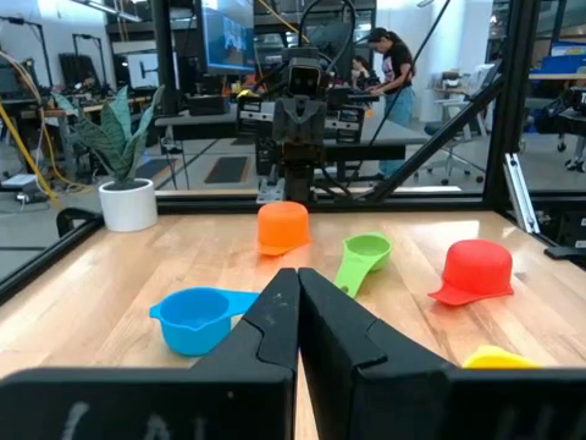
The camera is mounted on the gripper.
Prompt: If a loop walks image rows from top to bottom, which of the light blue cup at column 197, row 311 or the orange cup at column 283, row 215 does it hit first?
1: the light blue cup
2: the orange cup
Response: 2: the orange cup

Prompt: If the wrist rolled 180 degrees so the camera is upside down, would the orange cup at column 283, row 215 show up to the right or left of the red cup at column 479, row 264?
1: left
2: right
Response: 2: right

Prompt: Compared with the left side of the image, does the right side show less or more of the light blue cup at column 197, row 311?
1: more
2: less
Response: 2: less

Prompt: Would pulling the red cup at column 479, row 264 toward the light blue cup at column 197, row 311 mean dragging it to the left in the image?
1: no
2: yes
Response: 2: yes

